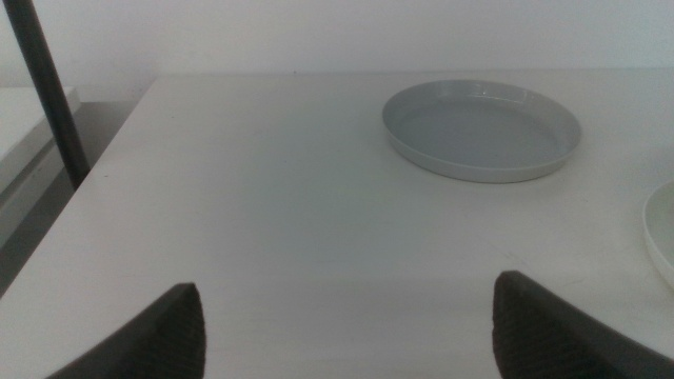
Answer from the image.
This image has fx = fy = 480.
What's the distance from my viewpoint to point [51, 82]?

about 396 millimetres

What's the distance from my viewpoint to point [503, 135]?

about 478 millimetres

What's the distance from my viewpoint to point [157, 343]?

about 91 millimetres

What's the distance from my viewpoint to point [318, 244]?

about 345 millimetres

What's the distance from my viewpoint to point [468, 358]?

about 264 millimetres

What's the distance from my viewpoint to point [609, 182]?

about 406 millimetres

